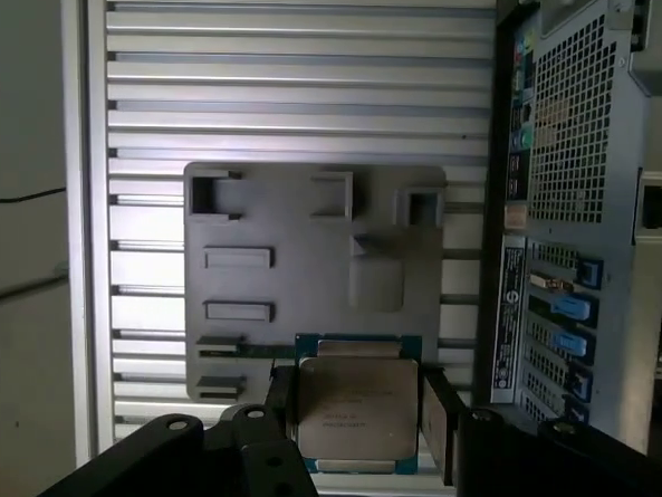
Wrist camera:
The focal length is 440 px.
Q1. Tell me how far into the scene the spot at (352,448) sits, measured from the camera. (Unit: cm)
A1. Roughly 15.8 cm

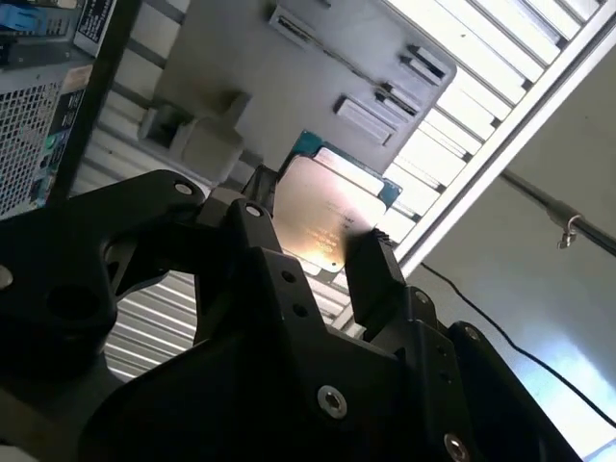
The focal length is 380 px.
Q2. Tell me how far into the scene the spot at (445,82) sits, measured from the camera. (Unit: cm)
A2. Roughly 31.4 cm

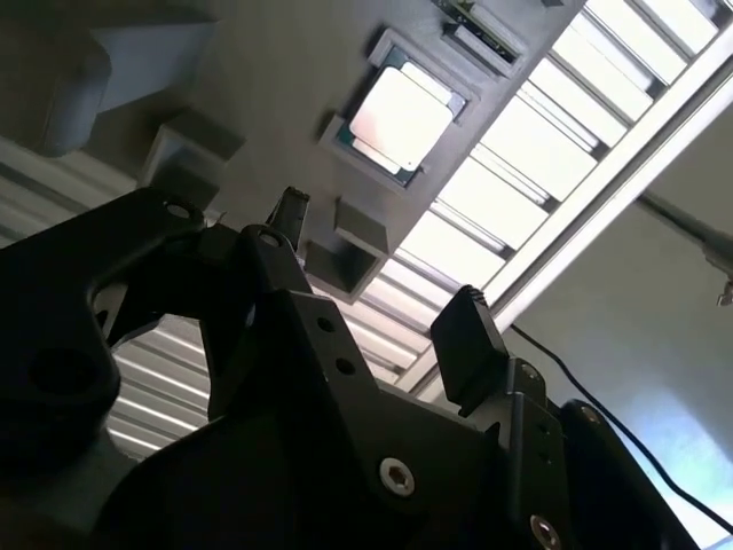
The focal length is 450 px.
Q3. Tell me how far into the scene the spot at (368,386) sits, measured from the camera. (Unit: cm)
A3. Roughly 7.6 cm

